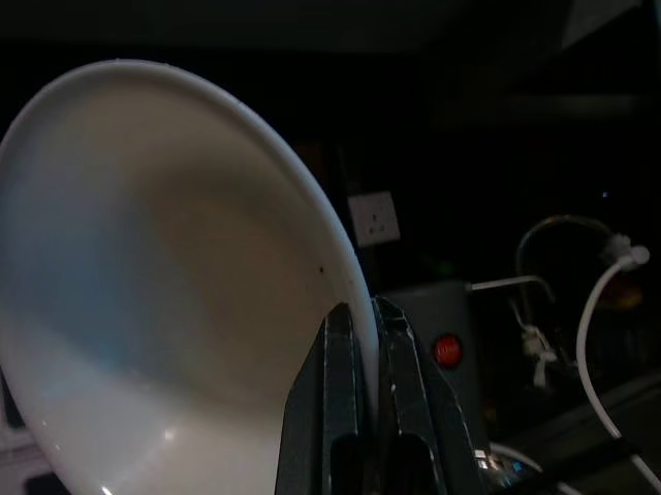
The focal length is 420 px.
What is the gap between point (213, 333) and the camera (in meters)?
0.142

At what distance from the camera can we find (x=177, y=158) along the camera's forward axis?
0.379ft

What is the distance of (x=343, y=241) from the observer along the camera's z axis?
0.274ft

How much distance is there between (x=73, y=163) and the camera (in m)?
0.122

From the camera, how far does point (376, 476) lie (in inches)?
2.72

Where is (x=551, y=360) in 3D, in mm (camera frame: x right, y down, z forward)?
(394, 204, 752)

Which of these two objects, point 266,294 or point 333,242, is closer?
point 333,242

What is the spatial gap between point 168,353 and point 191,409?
0.022 metres

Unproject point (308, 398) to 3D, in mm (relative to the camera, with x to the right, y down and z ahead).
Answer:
(-4, 26, 73)

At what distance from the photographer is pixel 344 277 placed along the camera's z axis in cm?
8.5

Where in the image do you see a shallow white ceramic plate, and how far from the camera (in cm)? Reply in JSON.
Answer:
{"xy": [155, 309], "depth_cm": 14.9}

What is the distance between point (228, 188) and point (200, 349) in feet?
0.209

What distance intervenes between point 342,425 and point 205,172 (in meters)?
0.078

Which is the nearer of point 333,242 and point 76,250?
point 333,242

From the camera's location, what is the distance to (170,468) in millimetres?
147

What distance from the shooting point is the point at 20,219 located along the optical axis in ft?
0.424

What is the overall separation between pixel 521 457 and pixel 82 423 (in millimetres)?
570

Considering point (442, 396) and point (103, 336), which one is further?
point (103, 336)
